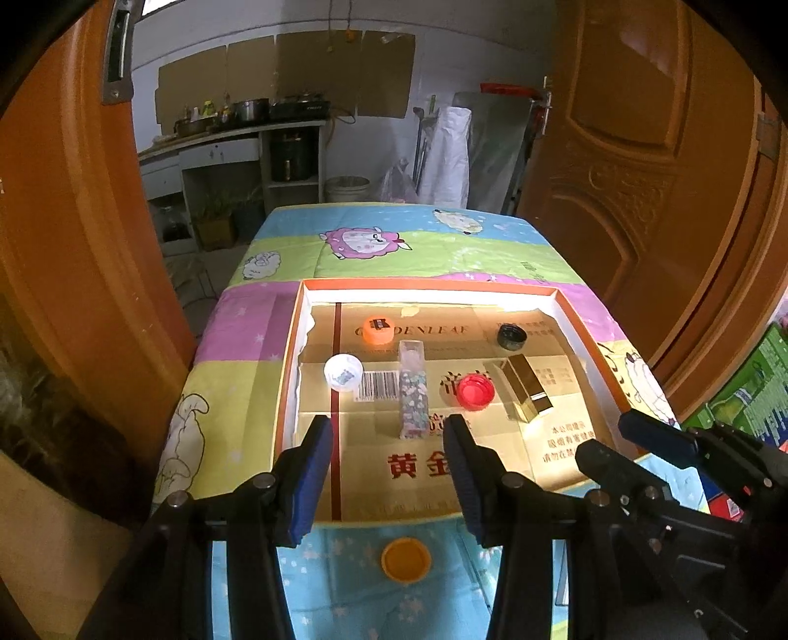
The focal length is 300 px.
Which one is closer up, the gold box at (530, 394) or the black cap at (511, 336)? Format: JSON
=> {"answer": "gold box"}
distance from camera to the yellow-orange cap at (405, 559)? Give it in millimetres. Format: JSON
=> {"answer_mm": 154}
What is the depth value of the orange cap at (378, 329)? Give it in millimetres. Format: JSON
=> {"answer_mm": 278}
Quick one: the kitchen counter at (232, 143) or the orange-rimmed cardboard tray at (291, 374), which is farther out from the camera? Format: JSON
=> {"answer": "kitchen counter"}
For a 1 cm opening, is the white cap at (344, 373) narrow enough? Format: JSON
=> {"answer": false}
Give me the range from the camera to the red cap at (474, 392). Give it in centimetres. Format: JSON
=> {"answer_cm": 24}
